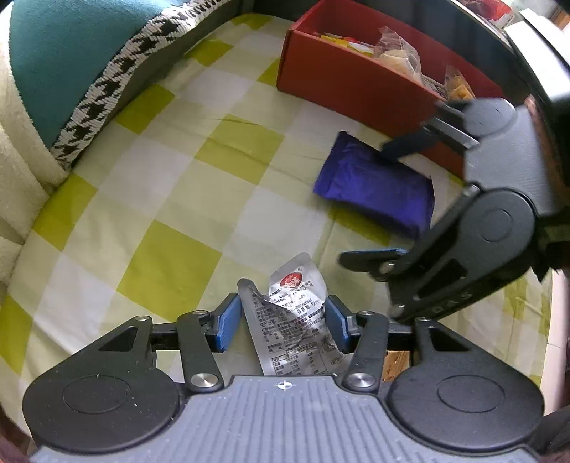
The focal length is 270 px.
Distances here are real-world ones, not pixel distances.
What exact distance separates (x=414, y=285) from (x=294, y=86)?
20.4cm

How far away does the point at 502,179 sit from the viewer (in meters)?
0.100

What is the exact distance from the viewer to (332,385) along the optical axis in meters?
0.060

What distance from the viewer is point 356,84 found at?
197mm

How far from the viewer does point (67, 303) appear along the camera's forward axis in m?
0.139

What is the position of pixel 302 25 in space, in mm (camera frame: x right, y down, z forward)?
(17, -194, 180)

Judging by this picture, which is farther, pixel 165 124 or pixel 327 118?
pixel 327 118

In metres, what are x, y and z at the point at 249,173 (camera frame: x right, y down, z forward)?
(-0.026, -0.051, 0.197)

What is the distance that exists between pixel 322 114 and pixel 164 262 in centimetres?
19.1

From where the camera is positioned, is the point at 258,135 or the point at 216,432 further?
the point at 258,135

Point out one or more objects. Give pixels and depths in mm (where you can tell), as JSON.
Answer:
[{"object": "crinkled silver packet", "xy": [290, 324], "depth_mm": 142}, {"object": "teal cushion", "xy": [60, 53]}, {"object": "red box", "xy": [341, 74], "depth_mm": 193}, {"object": "checked cloth", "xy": [171, 199], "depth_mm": 179}, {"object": "purple packet", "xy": [374, 185], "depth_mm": 198}]

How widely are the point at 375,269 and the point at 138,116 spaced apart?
225 mm

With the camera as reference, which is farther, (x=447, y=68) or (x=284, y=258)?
(x=447, y=68)

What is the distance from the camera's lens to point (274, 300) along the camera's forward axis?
14.7 centimetres

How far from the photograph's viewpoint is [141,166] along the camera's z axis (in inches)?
7.09

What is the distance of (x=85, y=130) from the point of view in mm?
133

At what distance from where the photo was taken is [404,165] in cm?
21.1

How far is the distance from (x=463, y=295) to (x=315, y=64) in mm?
207
